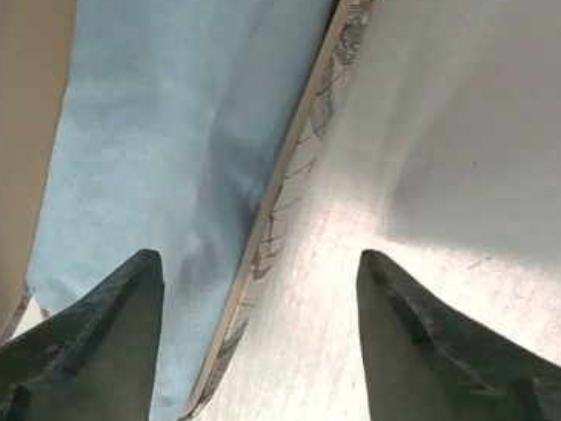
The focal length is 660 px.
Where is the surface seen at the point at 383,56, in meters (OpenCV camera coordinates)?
(0.023, -0.034, 0.146)

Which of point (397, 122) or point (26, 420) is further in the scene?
point (397, 122)

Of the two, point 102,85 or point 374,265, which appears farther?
point 102,85

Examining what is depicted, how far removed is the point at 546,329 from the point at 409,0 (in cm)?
8.2

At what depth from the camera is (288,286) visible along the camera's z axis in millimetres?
179

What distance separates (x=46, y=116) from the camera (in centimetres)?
15.9

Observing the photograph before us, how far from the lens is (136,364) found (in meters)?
0.117

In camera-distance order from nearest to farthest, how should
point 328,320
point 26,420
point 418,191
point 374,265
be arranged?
point 26,420 → point 374,265 → point 418,191 → point 328,320

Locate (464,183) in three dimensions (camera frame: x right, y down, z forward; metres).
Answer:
(0.042, -0.006, 0.151)

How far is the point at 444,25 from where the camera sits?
13.9cm

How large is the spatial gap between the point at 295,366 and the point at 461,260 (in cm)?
5.9

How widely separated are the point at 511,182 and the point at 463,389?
0.081 metres

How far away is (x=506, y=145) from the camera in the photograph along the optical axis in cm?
14.4

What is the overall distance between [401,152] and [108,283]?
73mm

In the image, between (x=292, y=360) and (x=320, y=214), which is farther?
(x=292, y=360)

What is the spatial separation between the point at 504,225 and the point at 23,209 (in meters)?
0.117

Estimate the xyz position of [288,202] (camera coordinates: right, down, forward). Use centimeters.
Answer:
(0.2, -0.2, 15.0)

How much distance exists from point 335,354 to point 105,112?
8.8cm

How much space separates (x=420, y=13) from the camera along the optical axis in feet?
0.459

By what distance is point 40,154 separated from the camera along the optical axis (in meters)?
0.164

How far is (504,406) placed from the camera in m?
0.068

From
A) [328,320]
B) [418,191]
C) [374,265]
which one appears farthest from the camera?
[328,320]

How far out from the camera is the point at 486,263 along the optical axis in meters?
0.156
